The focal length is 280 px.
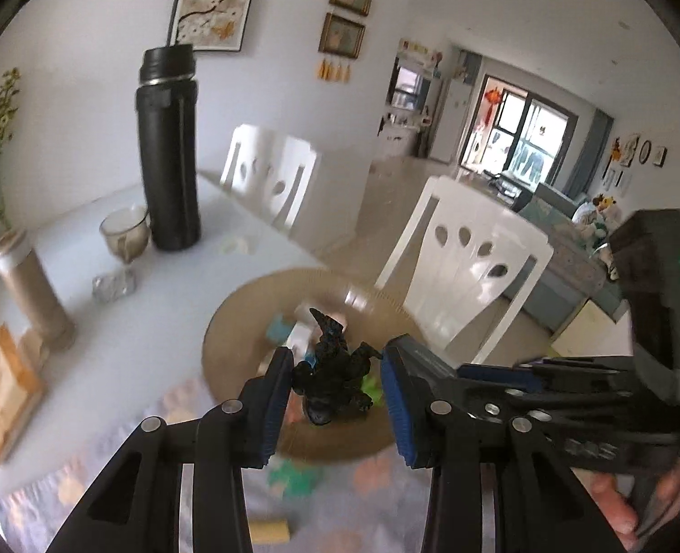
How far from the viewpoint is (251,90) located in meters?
0.814

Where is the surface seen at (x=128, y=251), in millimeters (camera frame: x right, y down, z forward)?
(-391, -49, 405)

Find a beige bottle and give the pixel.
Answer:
[35, 292]

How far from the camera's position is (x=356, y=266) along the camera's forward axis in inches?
72.99

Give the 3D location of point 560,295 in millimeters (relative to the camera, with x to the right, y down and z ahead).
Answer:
(1513, 119, 1469)

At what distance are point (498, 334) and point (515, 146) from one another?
538.8 cm

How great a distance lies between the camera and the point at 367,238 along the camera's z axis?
2175 millimetres

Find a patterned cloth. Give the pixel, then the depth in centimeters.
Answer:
(361, 500), 22.9 centimeters

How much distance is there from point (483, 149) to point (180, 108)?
598.4 cm

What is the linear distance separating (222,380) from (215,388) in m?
0.024

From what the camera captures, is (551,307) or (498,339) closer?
(498,339)

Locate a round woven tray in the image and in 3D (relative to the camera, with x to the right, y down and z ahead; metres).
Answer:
(229, 324), at (-0.134, 0.057, 0.316)

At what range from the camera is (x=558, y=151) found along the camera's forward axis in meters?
3.486

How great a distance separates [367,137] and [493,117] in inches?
186.85

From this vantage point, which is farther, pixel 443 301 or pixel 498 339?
pixel 443 301

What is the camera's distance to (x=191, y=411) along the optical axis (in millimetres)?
268

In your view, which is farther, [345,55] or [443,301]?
[345,55]

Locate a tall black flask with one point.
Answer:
(170, 161)

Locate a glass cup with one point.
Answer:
(125,238)

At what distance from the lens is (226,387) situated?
0.856 ft

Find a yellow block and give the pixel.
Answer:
[270,530]

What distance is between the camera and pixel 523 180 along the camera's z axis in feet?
13.471

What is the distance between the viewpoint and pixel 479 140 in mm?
4708
